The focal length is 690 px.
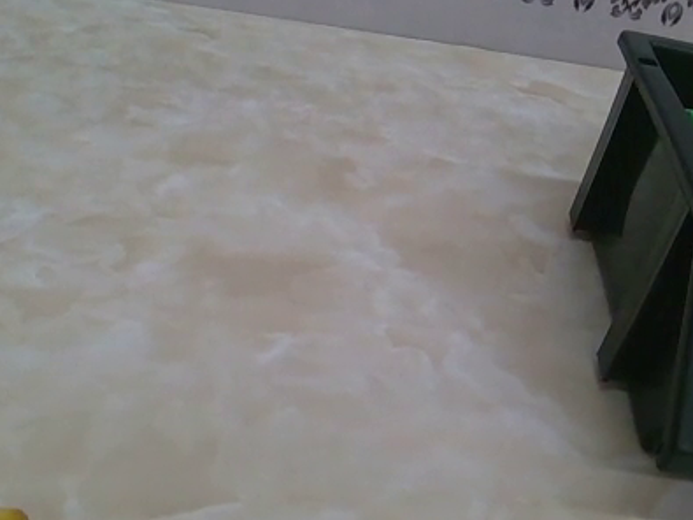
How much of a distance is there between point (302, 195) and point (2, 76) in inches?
6.87

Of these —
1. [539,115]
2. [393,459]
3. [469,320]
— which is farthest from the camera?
[539,115]

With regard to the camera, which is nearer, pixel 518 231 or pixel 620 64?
pixel 518 231

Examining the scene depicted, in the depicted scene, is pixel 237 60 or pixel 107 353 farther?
pixel 237 60

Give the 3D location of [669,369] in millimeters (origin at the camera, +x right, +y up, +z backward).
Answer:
(97, -33, -202)

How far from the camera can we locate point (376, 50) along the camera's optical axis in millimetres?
445

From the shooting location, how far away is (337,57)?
1.409 ft

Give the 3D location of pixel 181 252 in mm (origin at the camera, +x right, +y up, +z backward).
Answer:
(-61, 3, -261)

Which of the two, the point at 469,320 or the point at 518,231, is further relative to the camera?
the point at 518,231

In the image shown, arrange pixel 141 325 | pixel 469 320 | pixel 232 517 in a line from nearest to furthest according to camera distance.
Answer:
pixel 232 517 < pixel 141 325 < pixel 469 320

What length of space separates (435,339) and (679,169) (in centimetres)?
9.5

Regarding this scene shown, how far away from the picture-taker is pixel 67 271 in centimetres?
24.5

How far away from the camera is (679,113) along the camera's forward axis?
226 mm

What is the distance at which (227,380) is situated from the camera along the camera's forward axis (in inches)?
8.43

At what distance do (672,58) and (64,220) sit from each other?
0.817ft

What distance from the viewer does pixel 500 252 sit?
28.6 centimetres

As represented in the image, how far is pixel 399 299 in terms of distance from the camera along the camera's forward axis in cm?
25.4

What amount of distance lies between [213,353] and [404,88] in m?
0.235

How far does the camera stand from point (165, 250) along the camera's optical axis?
261mm

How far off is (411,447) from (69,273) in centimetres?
13.3

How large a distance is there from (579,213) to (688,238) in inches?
4.10

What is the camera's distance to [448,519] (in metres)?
0.183

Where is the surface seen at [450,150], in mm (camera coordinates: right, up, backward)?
(53, 55, -352)
